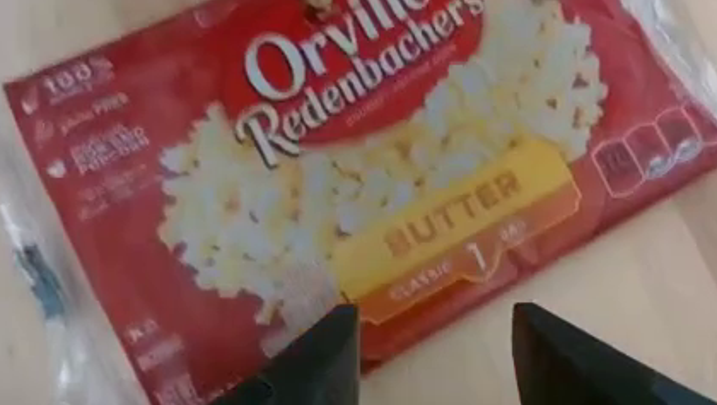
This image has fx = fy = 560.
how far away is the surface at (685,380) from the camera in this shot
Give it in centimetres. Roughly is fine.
13

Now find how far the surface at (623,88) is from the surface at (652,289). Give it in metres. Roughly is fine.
0.05

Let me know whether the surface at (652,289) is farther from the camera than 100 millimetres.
Yep.

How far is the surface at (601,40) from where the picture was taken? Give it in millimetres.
146

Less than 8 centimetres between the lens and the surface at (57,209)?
Nope.

